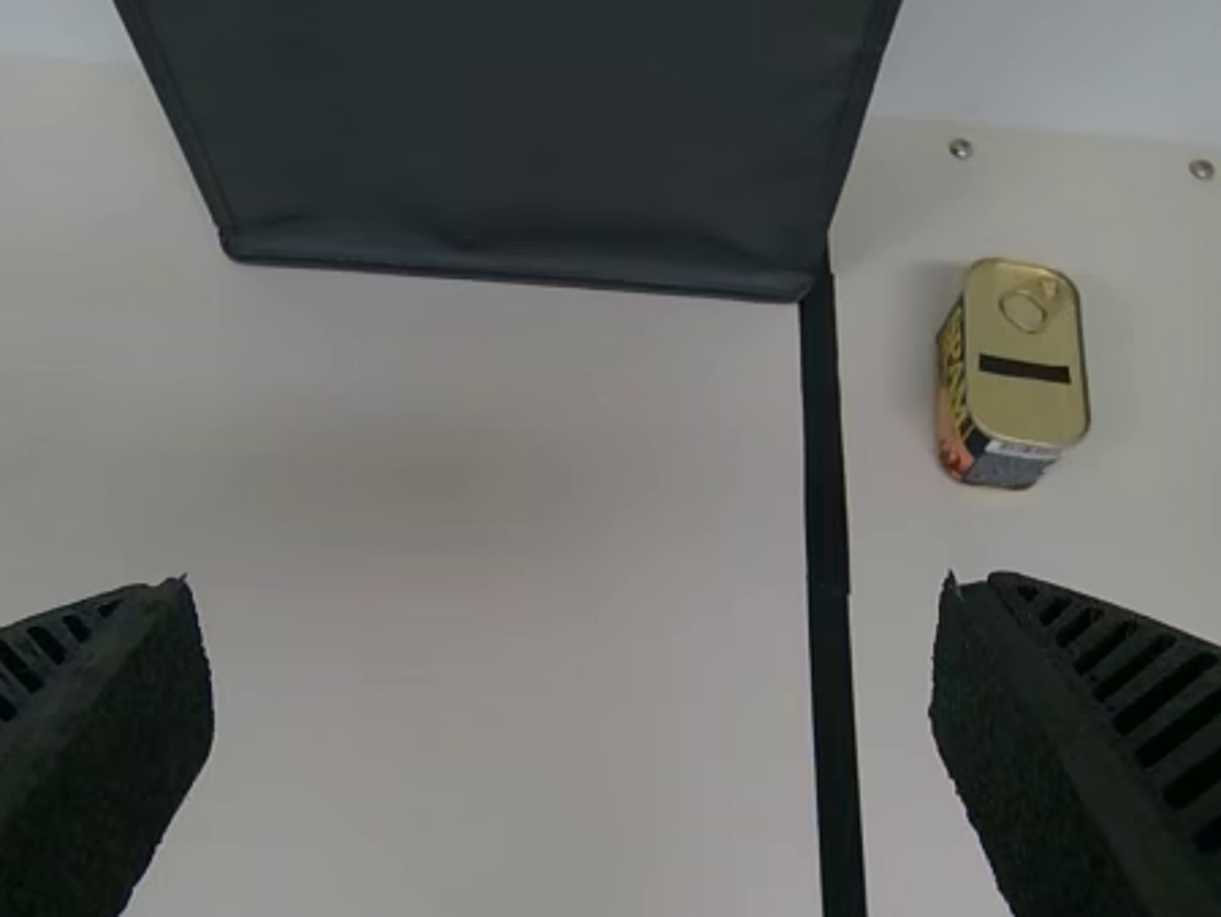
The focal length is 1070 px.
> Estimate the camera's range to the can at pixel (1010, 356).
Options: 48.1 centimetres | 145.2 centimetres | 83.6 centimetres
48.1 centimetres
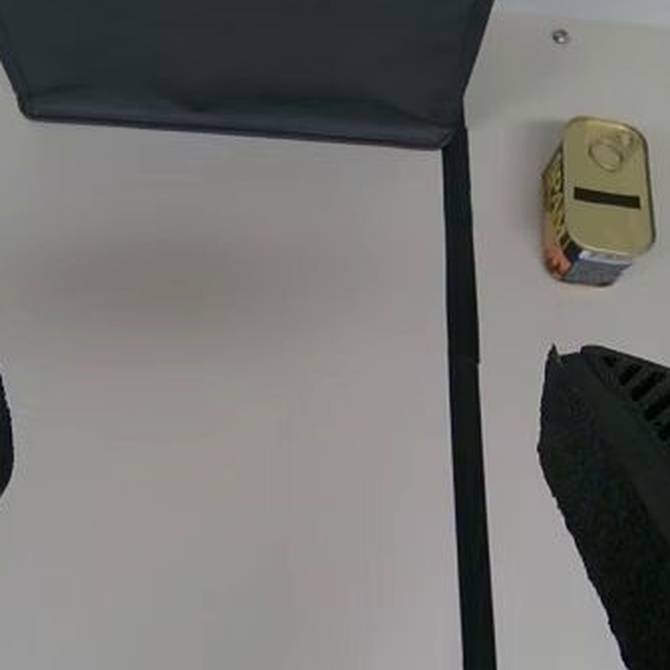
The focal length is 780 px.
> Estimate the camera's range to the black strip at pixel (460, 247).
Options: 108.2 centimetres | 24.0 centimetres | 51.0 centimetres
51.0 centimetres
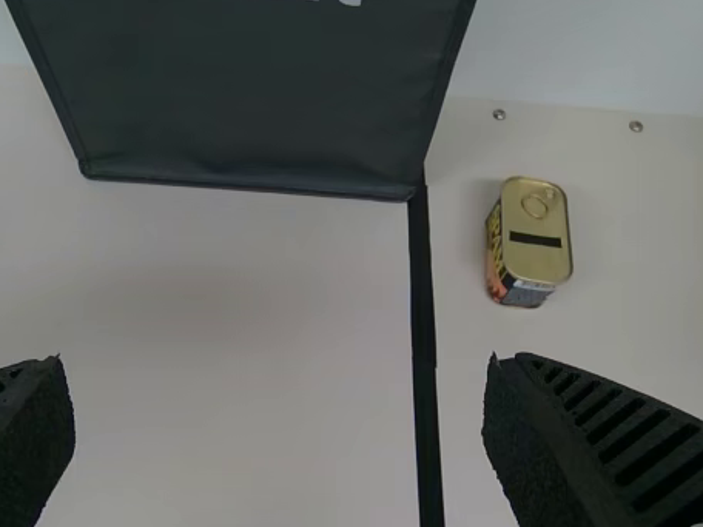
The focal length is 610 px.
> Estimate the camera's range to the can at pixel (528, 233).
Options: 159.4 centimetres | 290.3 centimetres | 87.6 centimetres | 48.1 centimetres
48.1 centimetres
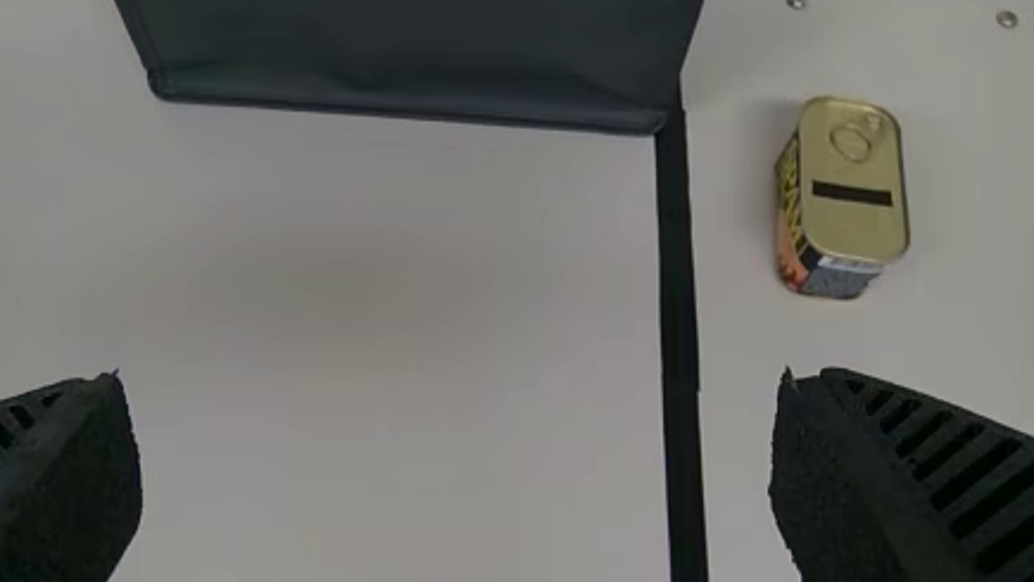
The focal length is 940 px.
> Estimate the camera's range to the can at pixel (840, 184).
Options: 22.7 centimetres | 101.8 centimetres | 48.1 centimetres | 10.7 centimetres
48.1 centimetres
